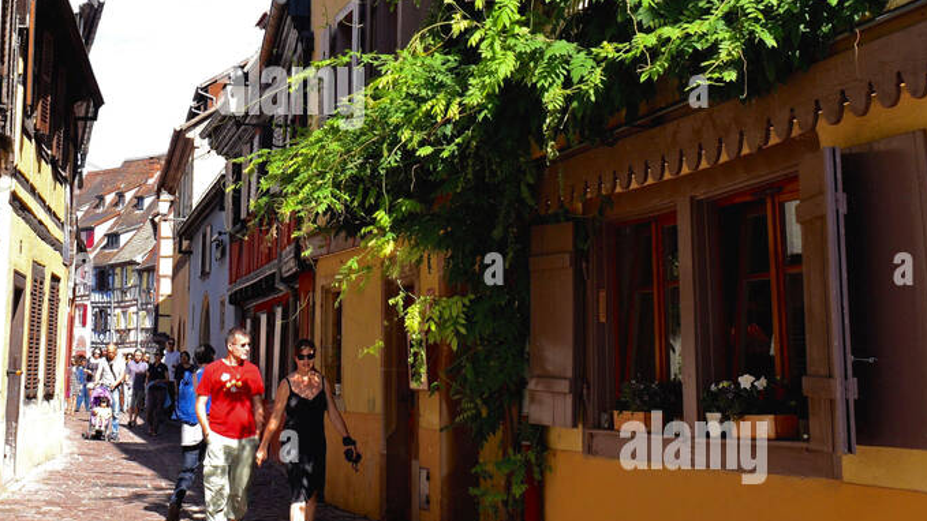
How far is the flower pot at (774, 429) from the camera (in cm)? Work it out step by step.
Endpoints: (739, 427), (801, 427)
True size ≈ 31.3 cm
Size in the image = 801 - 739 = 62 px
Focal length ≈ 1330 px
Depth = focal length · true size / size in the image = 1330 · 31.3 / 62 = 671.4 cm
